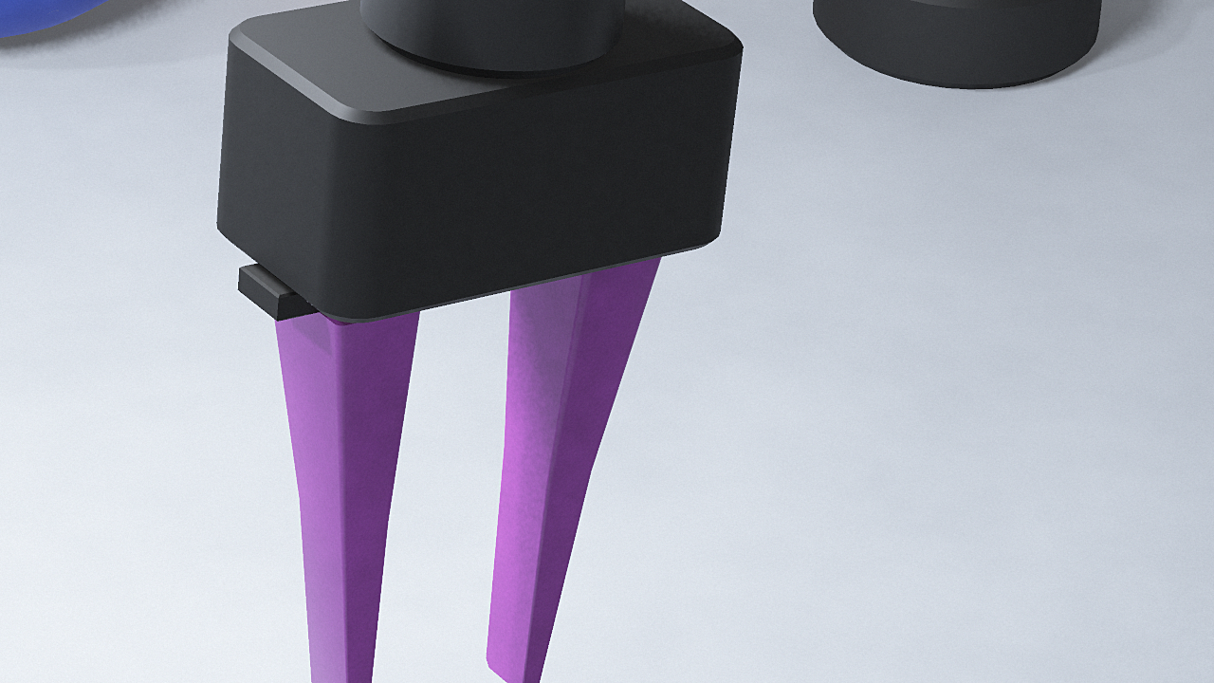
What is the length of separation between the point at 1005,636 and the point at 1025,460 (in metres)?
0.086

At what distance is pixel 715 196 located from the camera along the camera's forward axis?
89.1 cm

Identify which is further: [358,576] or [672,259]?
[672,259]

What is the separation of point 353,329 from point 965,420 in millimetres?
381

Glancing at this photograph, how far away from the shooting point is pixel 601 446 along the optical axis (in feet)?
3.916

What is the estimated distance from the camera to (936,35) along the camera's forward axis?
1.371 meters

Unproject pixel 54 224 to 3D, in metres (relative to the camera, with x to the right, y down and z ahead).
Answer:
(-0.165, -0.035, 1.284)

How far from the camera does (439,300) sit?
0.857 meters

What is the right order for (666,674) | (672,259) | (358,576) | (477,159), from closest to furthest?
(477,159) → (358,576) → (666,674) → (672,259)

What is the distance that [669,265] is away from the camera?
50.39 inches

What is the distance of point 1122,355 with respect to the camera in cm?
124.8

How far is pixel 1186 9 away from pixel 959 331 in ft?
0.763

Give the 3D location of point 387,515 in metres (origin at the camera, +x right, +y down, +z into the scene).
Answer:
(-0.046, 0.036, 0.899)

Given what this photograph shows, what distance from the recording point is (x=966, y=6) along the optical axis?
1.365 meters

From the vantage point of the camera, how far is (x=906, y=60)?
137.9cm

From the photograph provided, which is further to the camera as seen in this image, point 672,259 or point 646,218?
point 672,259

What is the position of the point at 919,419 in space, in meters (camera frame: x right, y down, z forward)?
(0.088, 0.022, 1.213)

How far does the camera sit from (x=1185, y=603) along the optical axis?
114.1 cm

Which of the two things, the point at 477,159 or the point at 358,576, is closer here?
the point at 477,159

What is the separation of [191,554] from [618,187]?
0.302 meters

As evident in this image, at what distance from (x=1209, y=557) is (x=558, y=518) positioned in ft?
0.947

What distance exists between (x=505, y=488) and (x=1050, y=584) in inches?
9.94

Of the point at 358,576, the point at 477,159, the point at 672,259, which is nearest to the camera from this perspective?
the point at 477,159
